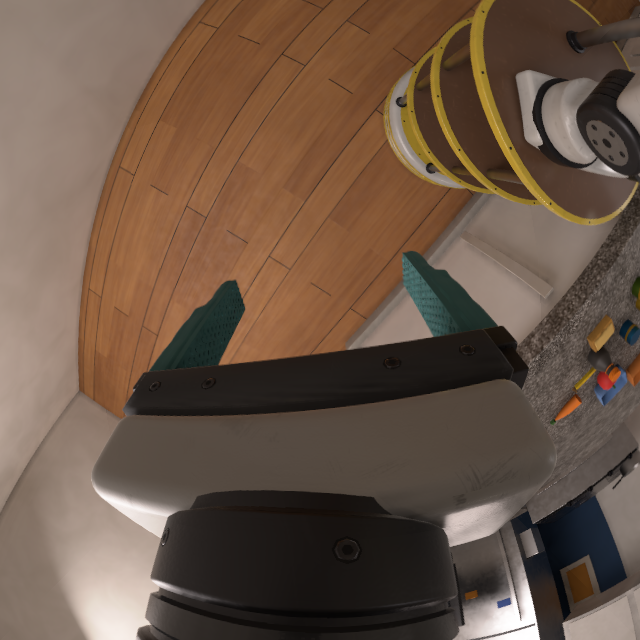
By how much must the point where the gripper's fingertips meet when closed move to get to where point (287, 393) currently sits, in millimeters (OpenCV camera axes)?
(-8, 43, -118)

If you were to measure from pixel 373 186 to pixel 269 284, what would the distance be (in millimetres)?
734

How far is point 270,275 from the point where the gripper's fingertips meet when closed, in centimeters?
131.1

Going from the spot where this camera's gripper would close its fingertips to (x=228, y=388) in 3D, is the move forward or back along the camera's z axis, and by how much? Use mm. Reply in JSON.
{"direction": "back", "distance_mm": 113}

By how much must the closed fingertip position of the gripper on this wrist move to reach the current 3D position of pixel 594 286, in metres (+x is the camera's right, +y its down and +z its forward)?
(0.660, -0.055, 0.258)

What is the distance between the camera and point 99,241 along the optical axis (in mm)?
1334

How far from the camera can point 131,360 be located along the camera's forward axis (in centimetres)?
181.1

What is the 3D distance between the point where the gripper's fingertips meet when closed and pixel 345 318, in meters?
1.40

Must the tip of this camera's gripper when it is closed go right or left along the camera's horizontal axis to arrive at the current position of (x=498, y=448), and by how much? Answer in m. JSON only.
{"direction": "right", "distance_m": 0.033}

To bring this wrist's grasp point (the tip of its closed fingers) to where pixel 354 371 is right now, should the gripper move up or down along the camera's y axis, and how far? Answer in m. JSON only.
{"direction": "down", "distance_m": 0.038}

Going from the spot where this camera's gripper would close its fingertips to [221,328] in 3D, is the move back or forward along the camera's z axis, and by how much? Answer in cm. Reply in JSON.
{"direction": "back", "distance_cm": 3.3}

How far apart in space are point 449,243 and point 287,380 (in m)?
1.40

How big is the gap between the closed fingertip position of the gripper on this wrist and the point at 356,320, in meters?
1.41

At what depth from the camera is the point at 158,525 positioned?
0.05 m

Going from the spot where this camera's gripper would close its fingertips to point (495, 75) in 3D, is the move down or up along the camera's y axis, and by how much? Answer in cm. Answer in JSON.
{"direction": "up", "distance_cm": 39.4}

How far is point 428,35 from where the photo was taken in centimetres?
76.7

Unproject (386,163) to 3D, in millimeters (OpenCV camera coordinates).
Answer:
(309, -727, 1143)

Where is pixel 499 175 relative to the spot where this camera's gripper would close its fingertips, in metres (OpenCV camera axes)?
(0.426, -0.317, 0.326)

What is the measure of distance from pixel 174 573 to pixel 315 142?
1372 millimetres

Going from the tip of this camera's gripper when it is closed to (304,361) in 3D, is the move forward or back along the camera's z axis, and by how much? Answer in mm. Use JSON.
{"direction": "back", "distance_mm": 108}
